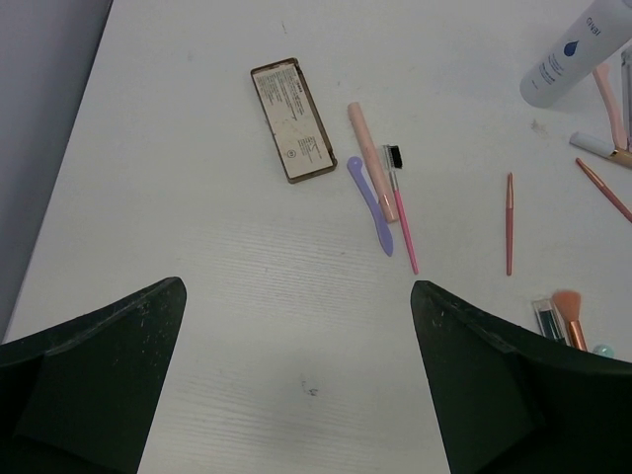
Is the purple stick at <372, 202> less than 23 cm out from the lens? Write 1 for yes and 0 for no. -> 0
Looking at this photo, is the brown stick at <510, 222> or pixel <609, 26> farther from where the picture was taken? Tell me briefly. -> the brown stick at <510, 222>
Judge whether the pink tube at <371, 158> lies more than 16 cm away from the camera. Write 1 for yes and 0 for no. -> 1
Say whether pixel <398, 375> is located less than 20 cm from the camera that shot this. Write 1 for yes and 0 for no. -> 0
How far is pixel <433, 142> from where the picture was taken? Tell me briefly. -> Roughly 39.9 cm.
Under 70 cm from the camera, the thin pink brush at <401, 212>? Write 1 for yes and 0 for no. -> 1
In three-dimensional space, how far apart are the brown stick at <510, 222> and the purple stick at <372, 202>? Tell me briefly. -> Around 13.8 cm, point to point.
